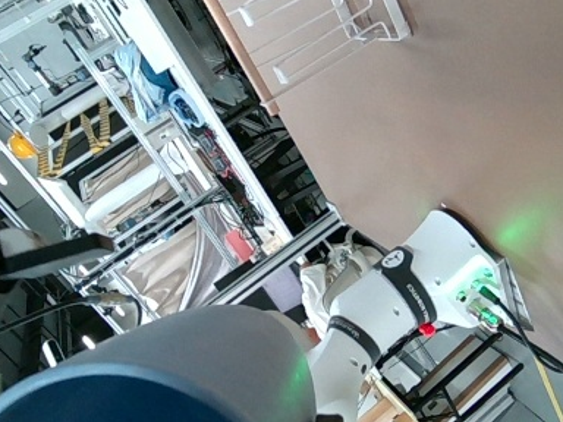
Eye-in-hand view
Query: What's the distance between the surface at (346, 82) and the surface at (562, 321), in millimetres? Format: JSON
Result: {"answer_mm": 496}
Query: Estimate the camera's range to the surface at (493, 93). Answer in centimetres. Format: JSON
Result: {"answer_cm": 59.4}
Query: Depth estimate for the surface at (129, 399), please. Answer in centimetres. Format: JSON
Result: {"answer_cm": 19.0}
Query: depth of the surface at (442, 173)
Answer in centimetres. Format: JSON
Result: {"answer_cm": 82.0}
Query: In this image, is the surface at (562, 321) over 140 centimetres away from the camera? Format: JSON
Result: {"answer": false}
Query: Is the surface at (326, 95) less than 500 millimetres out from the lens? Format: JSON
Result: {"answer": false}
